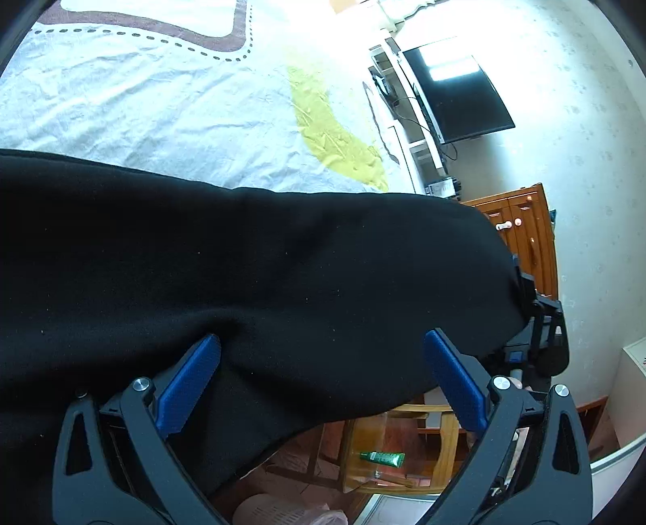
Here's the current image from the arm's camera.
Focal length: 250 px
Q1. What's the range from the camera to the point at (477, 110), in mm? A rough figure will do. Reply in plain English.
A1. The estimated depth of the point at (477, 110) from the camera is 1065 mm.

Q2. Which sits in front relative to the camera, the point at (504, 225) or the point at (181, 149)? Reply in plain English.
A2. Of the two, the point at (504, 225) and the point at (181, 149), the one nearest the camera is the point at (181, 149).

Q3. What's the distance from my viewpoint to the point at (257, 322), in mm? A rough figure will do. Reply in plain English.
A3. The point at (257, 322) has a depth from the camera of 121 mm.

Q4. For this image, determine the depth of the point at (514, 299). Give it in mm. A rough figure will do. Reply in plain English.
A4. In camera coordinates, the point at (514, 299) has a depth of 176 mm.

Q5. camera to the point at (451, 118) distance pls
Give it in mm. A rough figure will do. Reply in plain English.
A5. The point at (451, 118) sits 1166 mm from the camera.

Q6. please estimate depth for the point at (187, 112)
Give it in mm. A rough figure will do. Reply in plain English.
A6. Measured from the camera, the point at (187, 112) is 105 mm away.

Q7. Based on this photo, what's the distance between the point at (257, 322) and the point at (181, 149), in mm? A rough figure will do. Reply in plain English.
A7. The estimated distance from the point at (181, 149) to the point at (257, 322) is 98 mm.

